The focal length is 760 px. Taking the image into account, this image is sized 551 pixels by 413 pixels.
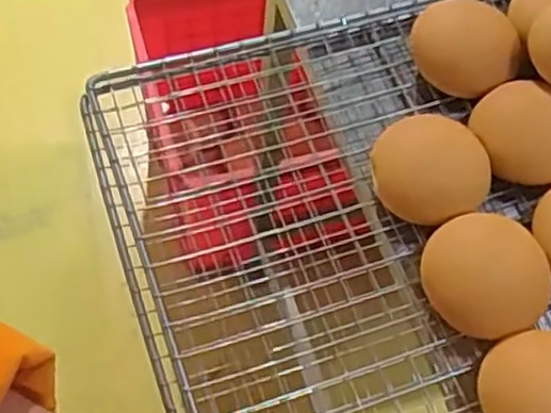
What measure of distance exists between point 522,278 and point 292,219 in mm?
191

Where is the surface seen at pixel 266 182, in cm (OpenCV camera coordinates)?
(-0.7, -2.1, 65.7)

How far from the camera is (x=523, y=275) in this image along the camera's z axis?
0.58 metres

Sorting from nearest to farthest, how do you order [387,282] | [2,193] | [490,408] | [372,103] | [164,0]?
[490,408] < [387,282] < [372,103] < [164,0] < [2,193]

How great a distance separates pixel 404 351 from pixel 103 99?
337 mm

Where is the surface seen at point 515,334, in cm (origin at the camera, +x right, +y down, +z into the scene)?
(18.3, 9.8, 58.2)

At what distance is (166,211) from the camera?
2.083 ft

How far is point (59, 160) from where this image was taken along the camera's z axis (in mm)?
1811

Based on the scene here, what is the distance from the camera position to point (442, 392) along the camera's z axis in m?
0.58

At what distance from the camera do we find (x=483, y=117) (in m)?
0.68

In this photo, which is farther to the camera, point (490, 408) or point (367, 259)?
point (367, 259)

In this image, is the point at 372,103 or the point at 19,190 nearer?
the point at 372,103

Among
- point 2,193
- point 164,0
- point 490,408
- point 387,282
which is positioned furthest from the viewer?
point 2,193

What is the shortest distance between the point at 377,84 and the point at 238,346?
0.29 metres

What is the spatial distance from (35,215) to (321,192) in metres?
1.10

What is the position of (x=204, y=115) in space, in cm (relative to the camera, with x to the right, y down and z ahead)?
(-6.4, -8.2, 68.0)

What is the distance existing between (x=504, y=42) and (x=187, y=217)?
0.32m

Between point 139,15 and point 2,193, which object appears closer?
point 139,15

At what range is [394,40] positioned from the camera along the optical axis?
738mm

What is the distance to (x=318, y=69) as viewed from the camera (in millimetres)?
717

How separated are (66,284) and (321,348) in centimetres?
106.1

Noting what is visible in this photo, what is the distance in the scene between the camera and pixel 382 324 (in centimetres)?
60.4

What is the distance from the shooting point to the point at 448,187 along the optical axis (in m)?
0.61
